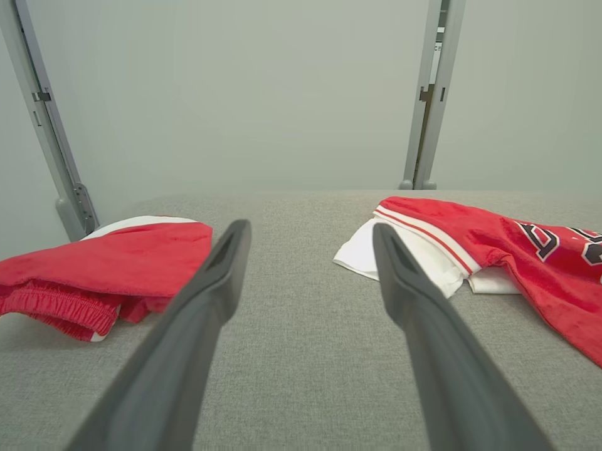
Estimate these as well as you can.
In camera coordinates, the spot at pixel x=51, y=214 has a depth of 75.8 cm.
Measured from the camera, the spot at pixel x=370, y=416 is 21.3 cm away.
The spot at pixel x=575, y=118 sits 80.4 cm from the camera.
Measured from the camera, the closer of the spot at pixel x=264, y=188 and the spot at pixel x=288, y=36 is the spot at pixel x=288, y=36.
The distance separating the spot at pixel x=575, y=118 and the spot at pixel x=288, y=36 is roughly 81.1 cm.
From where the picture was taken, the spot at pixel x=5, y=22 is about 62.9 cm away.
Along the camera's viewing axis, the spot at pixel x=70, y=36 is 71.6 cm out.
